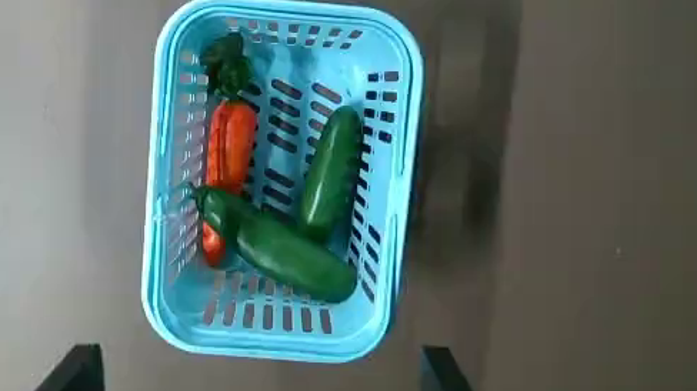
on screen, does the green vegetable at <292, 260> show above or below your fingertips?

Above

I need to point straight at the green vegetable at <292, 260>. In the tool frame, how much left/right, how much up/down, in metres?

Right 0.004 m and down 0.076 m

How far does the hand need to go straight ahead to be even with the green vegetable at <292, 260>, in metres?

About 0.338 m

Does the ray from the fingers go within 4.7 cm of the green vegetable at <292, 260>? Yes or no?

No

